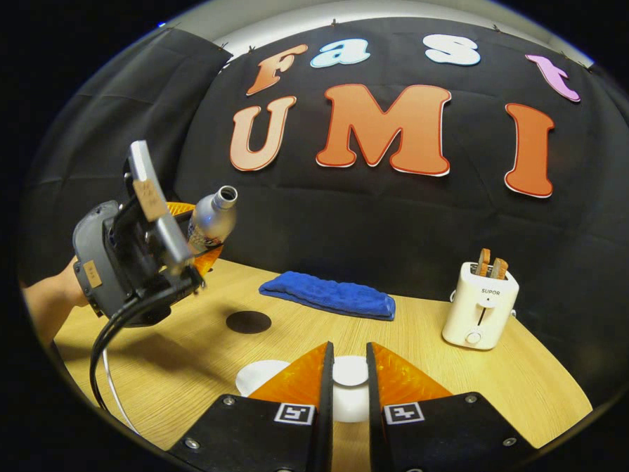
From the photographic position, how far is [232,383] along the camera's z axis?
241 millimetres

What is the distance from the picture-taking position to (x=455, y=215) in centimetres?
46.4

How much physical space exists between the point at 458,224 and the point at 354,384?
0.512 meters

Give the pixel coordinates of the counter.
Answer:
(514, 389)

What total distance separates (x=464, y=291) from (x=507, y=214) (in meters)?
0.269

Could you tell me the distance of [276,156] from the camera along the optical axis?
0.707 meters

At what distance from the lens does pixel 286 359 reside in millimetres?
319

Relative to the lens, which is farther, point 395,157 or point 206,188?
point 206,188

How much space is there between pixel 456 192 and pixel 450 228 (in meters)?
0.103

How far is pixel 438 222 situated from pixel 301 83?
708 mm

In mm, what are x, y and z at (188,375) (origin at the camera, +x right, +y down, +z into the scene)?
(-205, 232, 236)

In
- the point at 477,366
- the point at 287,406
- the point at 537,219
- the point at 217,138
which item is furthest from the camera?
the point at 217,138

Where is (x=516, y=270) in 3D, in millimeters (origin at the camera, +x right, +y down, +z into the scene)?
(503, 93, 388)

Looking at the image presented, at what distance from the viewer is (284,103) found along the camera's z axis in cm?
67.3

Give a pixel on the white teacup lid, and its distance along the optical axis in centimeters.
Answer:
(349, 371), 10.6 centimeters

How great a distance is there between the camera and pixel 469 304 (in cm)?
30.1

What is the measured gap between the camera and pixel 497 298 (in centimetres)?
26.3

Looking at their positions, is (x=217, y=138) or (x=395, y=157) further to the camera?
(x=217, y=138)

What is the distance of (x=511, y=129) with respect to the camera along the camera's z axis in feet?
1.067
